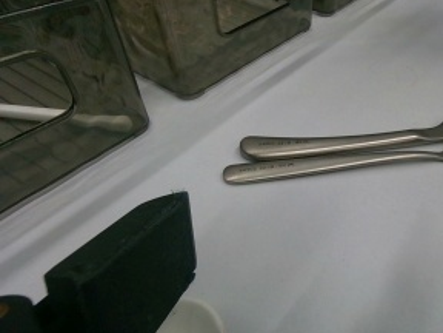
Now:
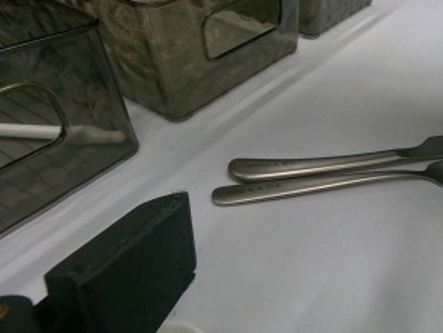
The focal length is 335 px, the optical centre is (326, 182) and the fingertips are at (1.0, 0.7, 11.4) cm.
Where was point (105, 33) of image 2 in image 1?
[114, 3]
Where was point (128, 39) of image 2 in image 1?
[138, 11]
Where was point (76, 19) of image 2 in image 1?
out of view
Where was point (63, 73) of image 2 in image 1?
[72, 44]
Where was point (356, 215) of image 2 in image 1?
[370, 195]
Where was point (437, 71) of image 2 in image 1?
out of view
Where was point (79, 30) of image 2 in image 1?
out of view
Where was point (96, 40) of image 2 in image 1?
[106, 11]
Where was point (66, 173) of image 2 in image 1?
[77, 147]
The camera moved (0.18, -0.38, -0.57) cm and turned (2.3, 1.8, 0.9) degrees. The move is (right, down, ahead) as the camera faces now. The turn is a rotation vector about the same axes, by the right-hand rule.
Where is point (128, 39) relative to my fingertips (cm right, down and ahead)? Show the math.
Match in image 1: (138, 11)
Lens distortion: small
With the camera's turn undone = (138, 11) rotated by (-2.3, -1.8, -0.9) degrees = (125, 28)
Shift in y = 28 - 39 = -11 px
Pixels from centre = 28 - 182 = -154 px
Depth = (focal length * move down - pixels from centre * move ahead) / shift = (335 * (-0.38) - (-154) * (-0.57)) / (-11) = (-127.3 - 87.78) / (-11) = -215.08 / (-11) = 19.6 cm
Right of the camera = (x - centre x) * depth / focal length = (128 - 326) * 19.6 / 335 = -11.6 cm
Down from the camera = (y - centre y) * depth / focal length = (39 - 182) * 19.6 / 335 = -8.4 cm
Offset = (right, down, depth) - fingertips = (-11.6, -8.4, 19.6) - (1.0, 0.7, 11.4) = (-12.6, -9.1, 8.2) cm
Between the fingers? no
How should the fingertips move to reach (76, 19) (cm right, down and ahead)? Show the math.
Match in image 1: out of view, so can't triangulate
Estimated depth: about 16.5 cm
Right of the camera: about -12.5 cm
Down from the camera: about -8.1 cm
Offset = (right, down, depth) - fingertips = (-12.5, -8.1, 16.5) - (1.0, 0.7, 11.4) = (-13.5, -8.8, 5.1) cm
Between the fingers? no
